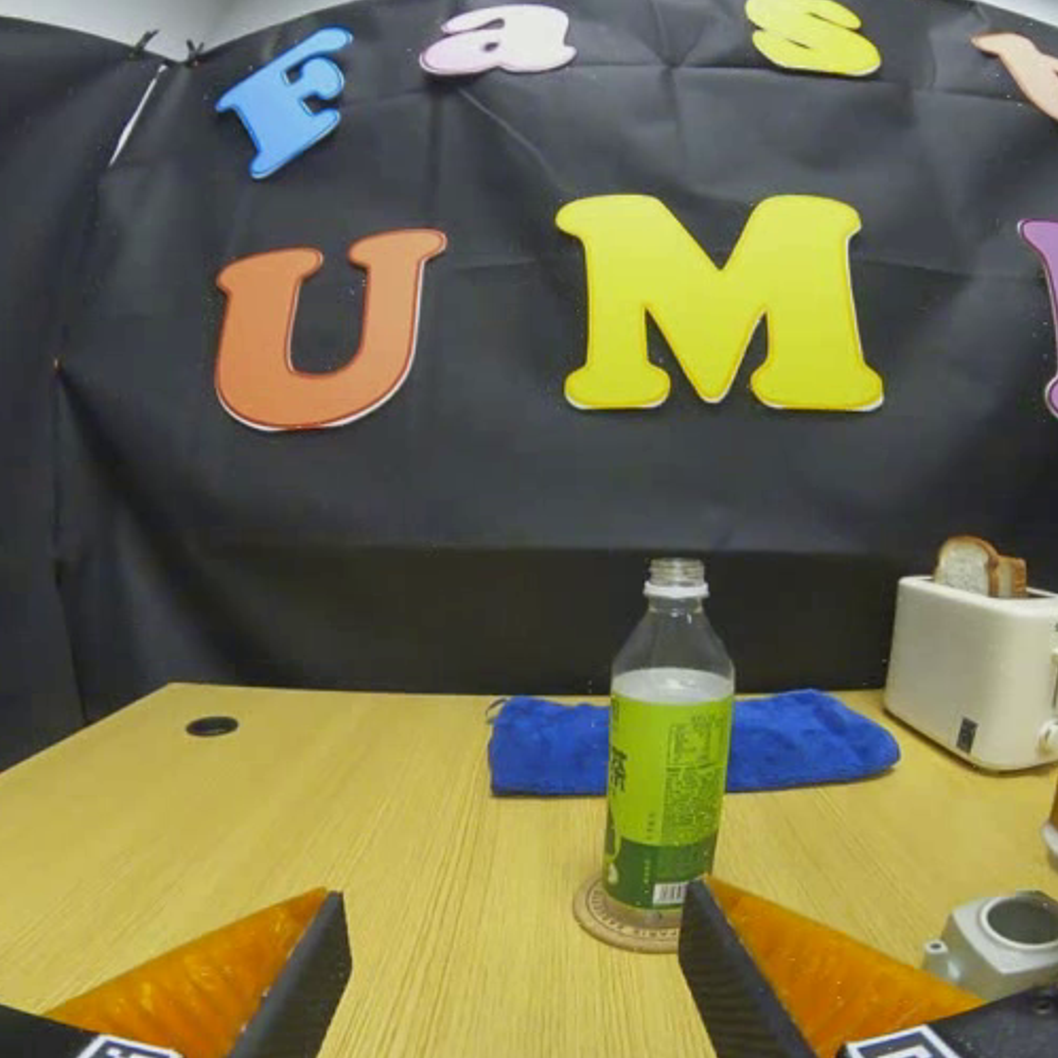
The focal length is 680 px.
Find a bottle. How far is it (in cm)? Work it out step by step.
Pixel: (671, 675)
Opposite edges: (611, 736), (729, 746)
Apparent size = √((729 − 611)² + (746 − 736)²) = 118 px
Actual size ≈ 5.3 cm
Distance = focal length × actual size / apparent size = 680 × 5.3 / 118 = 30.5 cm
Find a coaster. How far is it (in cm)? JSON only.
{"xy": [635, 929], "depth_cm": 29.3}
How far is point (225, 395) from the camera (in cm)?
70.1
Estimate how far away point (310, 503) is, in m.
0.701
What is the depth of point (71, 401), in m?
0.714
